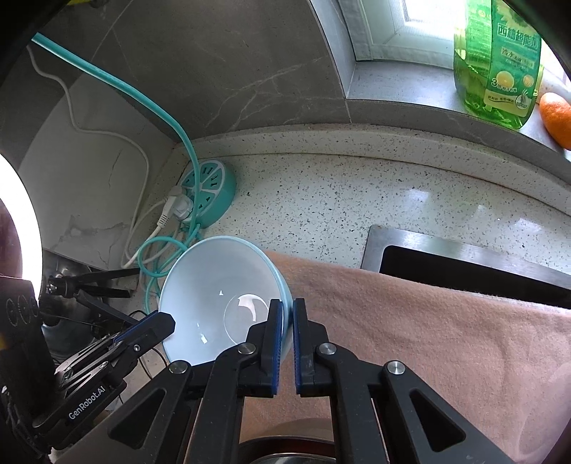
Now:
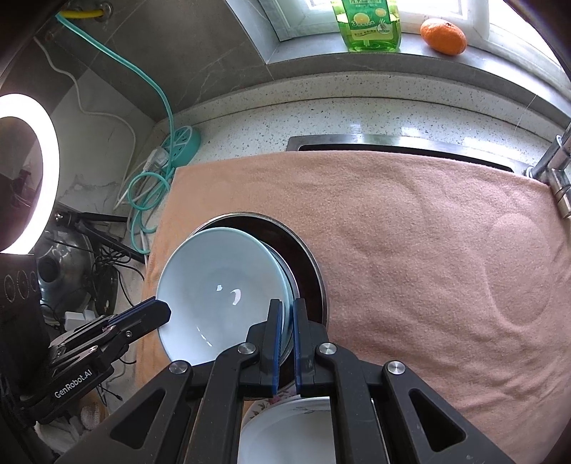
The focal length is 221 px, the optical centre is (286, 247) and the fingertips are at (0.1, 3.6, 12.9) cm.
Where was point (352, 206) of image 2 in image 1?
[445, 375]
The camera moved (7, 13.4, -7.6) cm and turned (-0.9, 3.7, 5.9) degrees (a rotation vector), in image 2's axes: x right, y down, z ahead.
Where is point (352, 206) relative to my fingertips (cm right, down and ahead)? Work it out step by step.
In image 1: (445, 375)
Lens distortion: too large to triangulate
Depth by eye ≈ 21.2 cm
Right of the camera ≈ 6.6 cm
Down from the camera ≈ -4.1 cm
From the fingertips = (right, down, depth) - fingertips = (6.6, -4.1, 21.2) - (0.1, 3.6, 12.9) = (6.5, -7.7, 8.3) cm
If I closed now, would that point be between the fingertips? no
